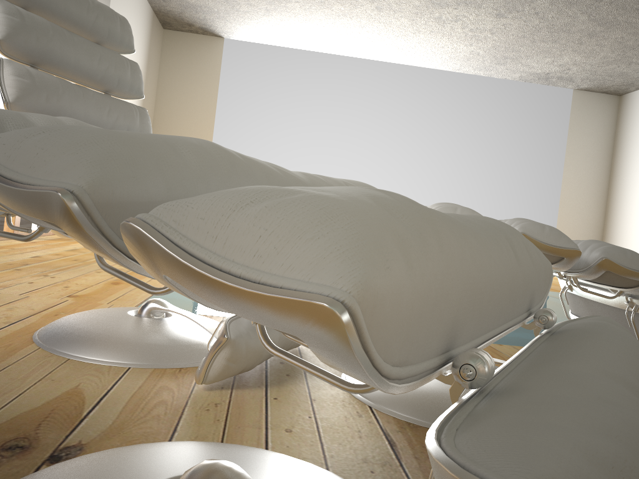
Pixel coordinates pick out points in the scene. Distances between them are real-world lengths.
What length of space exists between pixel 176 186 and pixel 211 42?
22.8 feet

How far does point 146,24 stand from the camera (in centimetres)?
594

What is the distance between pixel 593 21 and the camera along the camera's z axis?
5.04 metres

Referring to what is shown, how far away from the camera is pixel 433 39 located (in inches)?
237

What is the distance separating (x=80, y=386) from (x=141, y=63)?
5465mm

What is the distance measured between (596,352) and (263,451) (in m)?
0.50

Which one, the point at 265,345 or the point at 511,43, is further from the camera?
the point at 511,43

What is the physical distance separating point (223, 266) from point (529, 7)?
5.41 meters

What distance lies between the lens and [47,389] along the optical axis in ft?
3.36

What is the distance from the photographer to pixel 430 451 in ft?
0.69

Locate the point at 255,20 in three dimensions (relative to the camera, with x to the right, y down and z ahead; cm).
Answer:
(-70, -222, 608)

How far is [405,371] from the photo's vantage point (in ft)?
0.84

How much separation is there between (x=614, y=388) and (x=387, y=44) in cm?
643

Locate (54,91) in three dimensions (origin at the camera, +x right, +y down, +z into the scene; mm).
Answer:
(-674, -335, 1408)

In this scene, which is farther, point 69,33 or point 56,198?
point 69,33

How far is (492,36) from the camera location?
5710mm

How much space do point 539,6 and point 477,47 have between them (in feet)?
4.13

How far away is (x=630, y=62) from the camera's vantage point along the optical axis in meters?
5.98

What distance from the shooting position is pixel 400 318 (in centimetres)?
24

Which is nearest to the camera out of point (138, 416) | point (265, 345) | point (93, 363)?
point (265, 345)

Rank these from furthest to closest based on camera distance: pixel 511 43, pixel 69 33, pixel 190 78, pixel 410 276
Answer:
pixel 190 78, pixel 511 43, pixel 69 33, pixel 410 276

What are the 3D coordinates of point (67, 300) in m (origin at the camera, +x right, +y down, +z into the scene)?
(-0.85, 0.26, 1.87)

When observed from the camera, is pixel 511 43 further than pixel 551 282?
Yes
